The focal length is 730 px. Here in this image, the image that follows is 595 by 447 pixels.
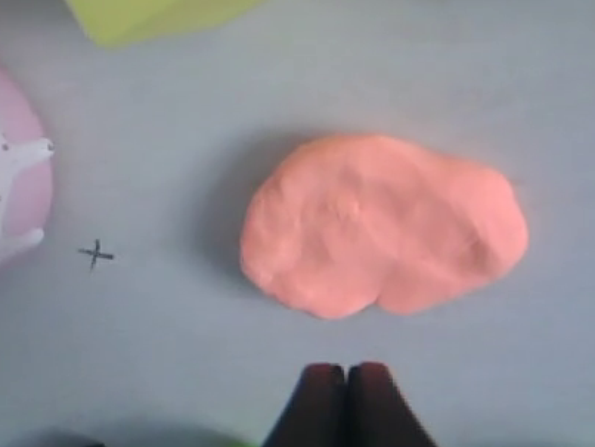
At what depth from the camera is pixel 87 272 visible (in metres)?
0.211

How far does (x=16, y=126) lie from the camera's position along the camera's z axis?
0.608 feet

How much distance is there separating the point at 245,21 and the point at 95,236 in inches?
2.93

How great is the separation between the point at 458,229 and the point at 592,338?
4.7 cm

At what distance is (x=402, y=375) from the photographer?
194 mm

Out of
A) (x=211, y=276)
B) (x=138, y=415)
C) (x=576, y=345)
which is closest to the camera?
(x=576, y=345)

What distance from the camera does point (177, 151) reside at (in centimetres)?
19.2

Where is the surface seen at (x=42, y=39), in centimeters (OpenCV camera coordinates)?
(-6.6, -4.8, 19.3)

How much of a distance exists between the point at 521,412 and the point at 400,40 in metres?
0.100

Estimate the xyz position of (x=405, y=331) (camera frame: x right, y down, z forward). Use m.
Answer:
(0.028, 0.028, 0.190)

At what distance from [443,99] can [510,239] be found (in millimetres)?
36

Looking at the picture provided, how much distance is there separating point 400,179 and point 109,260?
90 millimetres

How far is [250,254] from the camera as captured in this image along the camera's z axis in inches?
7.08

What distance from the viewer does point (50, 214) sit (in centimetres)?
20.8

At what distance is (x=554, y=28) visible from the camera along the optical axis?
159mm

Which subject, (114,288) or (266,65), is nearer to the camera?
(266,65)

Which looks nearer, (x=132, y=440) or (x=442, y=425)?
(x=442, y=425)

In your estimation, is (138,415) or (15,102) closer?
(15,102)

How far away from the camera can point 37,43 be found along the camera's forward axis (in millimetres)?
193

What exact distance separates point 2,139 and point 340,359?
101mm

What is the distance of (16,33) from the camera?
0.194 m

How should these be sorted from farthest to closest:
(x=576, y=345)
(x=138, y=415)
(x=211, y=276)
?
(x=138, y=415) > (x=211, y=276) > (x=576, y=345)

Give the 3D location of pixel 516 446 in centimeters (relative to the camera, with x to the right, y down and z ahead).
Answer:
(5.8, 5.9, 19.1)
